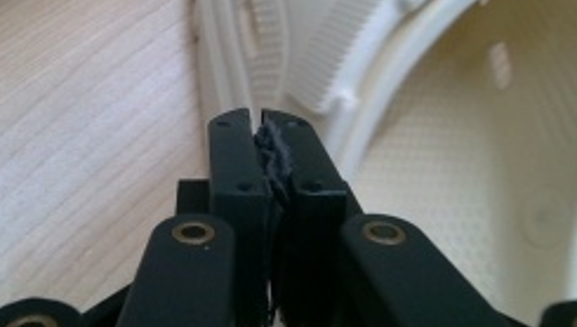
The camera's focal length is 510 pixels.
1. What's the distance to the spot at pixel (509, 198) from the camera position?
About 7.5 in.
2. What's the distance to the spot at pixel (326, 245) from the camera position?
About 3.3 in.
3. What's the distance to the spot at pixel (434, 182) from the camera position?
About 7.8 in.
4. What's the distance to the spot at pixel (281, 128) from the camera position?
About 3.9 in.
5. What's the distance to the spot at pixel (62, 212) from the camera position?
About 6.0 in.
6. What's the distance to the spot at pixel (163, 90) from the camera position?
About 6.8 in.
